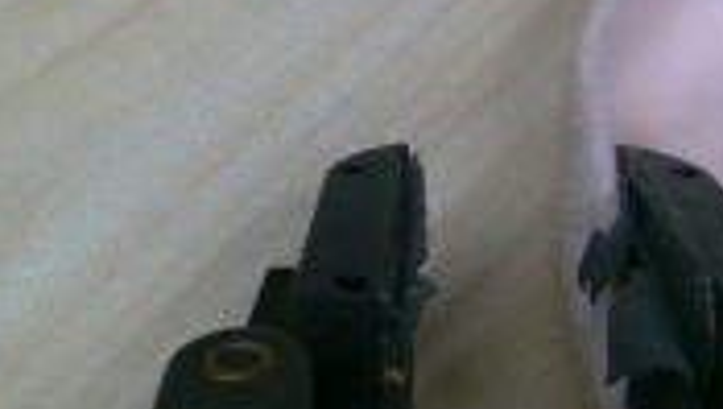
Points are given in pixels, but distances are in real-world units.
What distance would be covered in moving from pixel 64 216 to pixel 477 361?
0.059 metres

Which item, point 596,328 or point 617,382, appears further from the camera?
point 596,328

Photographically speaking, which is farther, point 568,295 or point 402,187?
point 568,295

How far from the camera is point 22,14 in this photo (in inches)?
5.17

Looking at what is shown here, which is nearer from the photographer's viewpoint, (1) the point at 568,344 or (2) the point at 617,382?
(2) the point at 617,382

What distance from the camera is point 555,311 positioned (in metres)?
0.115

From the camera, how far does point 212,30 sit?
5.03 inches

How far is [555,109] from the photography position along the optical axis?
120 millimetres

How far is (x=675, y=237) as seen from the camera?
0.080 m

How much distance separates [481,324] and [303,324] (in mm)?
45

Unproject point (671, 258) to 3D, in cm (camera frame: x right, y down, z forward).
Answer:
(2.9, 0.5, 8.1)

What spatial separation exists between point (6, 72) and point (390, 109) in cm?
5.5

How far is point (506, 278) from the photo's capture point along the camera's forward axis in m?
0.116

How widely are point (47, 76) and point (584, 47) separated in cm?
7.4

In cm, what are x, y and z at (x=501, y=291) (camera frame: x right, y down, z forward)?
(1.9, 1.1, 11.6)

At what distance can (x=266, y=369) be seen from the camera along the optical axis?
0.233 ft

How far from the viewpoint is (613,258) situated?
0.091 meters

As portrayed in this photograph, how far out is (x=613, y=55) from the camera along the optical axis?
10.3 cm

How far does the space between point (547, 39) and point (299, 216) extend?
4.2 cm

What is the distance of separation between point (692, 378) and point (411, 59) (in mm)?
64

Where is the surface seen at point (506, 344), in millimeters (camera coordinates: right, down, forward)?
(19, 18, 114)
